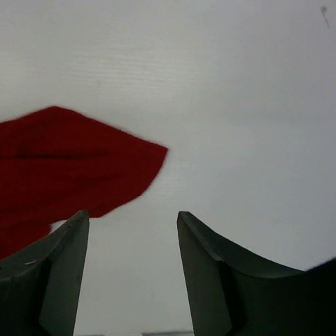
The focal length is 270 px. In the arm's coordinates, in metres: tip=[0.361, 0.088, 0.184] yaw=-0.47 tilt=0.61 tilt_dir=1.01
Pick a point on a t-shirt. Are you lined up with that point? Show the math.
T-shirt: pixel (14, 176)
Spot straight below the gripper: (118, 155)
Gap right in the picture: about -0.128 m
Gap up in the picture: about -0.022 m
Picture right, in the arm's axes = (cos(yaw), sin(yaw)) = (cos(-0.47), sin(-0.47)) = (0.892, -0.453)
Picture up, in the arm's axes = (-sin(yaw), cos(yaw)) = (0.453, 0.892)
Move = gap right * picture right + gap up * picture up = -0.128 * (0.892, -0.453) + (-0.022) * (0.453, 0.892) = (-0.124, 0.038) m
New position = tip + move = (0.361, 0.088) + (-0.124, 0.038) = (0.237, 0.126) m
Distance to move = sqrt((-0.124)^2 + 0.038^2) = 0.130 m
Lined up (within 0.02 m)? 0.130 >= 0.02, so no
